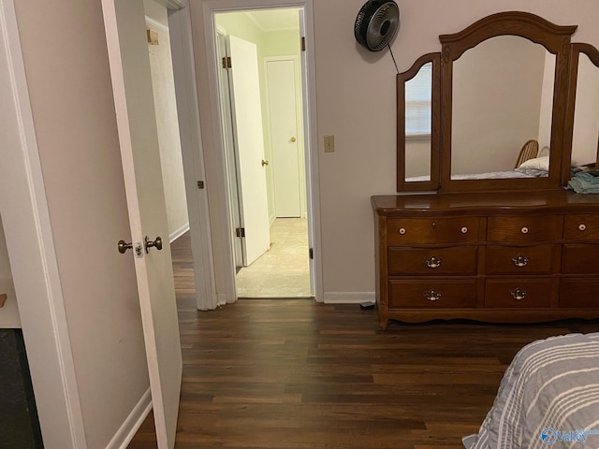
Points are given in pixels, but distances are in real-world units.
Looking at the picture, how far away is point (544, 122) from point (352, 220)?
1.39m

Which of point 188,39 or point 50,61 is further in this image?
point 188,39

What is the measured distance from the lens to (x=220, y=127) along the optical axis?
3.19 meters

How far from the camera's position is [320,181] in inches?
127

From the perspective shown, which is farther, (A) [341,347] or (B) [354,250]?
(B) [354,250]

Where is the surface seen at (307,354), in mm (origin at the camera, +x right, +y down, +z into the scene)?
(46, 748, 2678)

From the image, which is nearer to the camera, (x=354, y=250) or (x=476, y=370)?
(x=476, y=370)

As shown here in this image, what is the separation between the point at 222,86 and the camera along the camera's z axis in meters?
3.40

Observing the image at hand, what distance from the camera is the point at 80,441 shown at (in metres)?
1.68

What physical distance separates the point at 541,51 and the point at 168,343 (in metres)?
2.78

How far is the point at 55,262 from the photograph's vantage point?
5.12 feet

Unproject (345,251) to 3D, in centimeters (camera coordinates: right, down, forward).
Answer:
(33, 19, 332)

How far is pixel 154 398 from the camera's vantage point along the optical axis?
169 cm

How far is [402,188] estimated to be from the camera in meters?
3.16

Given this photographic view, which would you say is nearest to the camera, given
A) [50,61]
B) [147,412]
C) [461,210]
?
[50,61]

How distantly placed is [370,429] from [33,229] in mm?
1543

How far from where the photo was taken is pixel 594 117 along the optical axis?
119 inches

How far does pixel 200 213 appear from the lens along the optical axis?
323 centimetres

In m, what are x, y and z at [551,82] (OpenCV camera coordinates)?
(1.60, -0.90, 2.94)

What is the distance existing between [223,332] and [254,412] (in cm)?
91

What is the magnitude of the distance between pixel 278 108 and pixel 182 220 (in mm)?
1873

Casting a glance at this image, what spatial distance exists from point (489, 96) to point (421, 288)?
132cm

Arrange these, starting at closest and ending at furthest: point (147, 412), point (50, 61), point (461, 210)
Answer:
point (50, 61) → point (147, 412) → point (461, 210)
